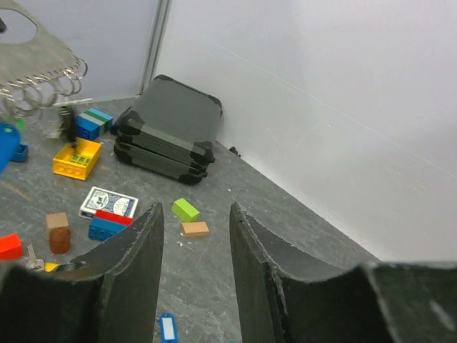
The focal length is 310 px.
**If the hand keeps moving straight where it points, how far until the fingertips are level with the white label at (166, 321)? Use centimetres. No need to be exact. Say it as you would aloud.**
three centimetres

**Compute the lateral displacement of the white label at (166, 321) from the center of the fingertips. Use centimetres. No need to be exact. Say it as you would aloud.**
left by five centimetres

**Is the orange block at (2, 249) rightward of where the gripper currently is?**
no

